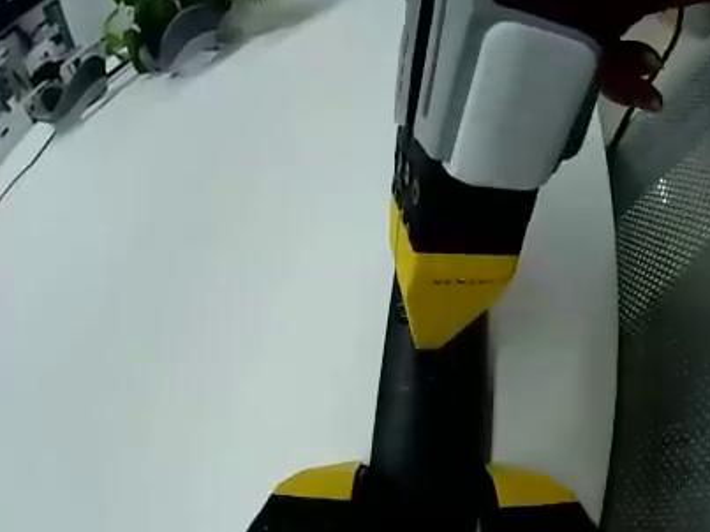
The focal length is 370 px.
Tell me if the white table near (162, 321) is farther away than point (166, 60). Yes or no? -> No
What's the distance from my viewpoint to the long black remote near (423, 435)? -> 11.4 cm
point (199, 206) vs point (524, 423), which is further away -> Point (199, 206)
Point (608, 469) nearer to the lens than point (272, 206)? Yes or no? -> Yes
